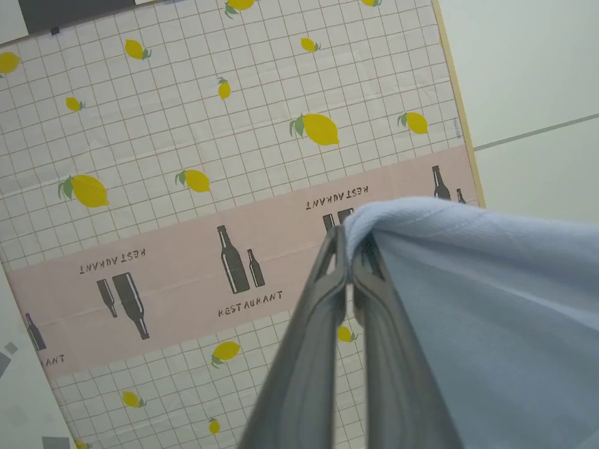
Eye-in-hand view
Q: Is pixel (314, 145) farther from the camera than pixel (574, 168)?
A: no
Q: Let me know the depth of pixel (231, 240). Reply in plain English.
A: The range from the camera to pixel (231, 240) is 81.0cm.
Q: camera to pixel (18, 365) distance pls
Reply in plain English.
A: The z-distance from the camera to pixel (18, 365) is 84.0cm.
